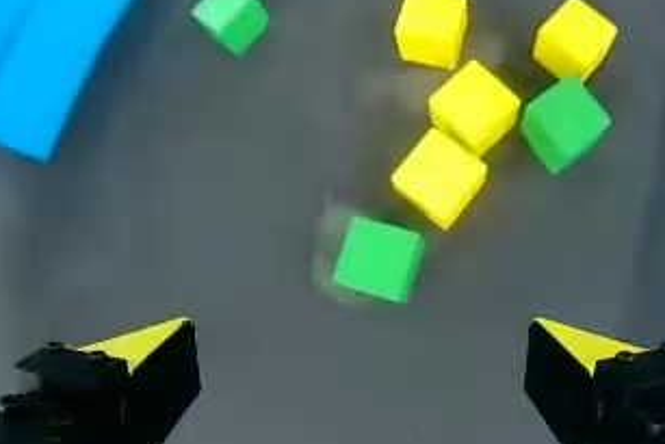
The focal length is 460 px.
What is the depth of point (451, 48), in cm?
21.9
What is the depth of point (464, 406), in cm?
18.9
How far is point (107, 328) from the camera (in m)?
0.228
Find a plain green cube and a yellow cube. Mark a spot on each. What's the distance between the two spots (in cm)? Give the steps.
Plain green cube: pixel (230, 14), depth ≈ 23.8 cm
Yellow cube: pixel (438, 176), depth ≈ 19.1 cm
Offset across the image ≈ 14.1 cm
Depth offset = 23.8 − 19.1 = 4.7 cm
Straight-line distance = √(offset across the image² + depth offset²) = √(14.1² + 4.7²) = 14.9 cm
